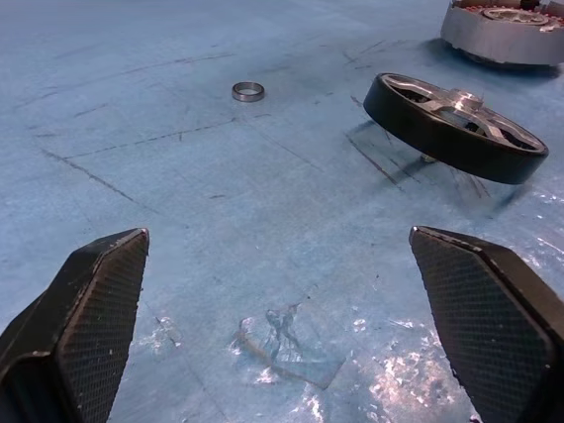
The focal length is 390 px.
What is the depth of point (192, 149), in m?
0.20
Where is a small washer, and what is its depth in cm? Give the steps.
Location: (257, 91)
Edge pixels: (233, 91), (264, 91)
Apparent size = 264 − 233 = 31 px
Physical size ≈ 2.1 cm
Distance from the camera = focal length × physical size / apparent size = 390 × 2.1 / 31 = 26.4 cm
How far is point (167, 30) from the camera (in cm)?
33.5
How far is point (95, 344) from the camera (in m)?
0.07
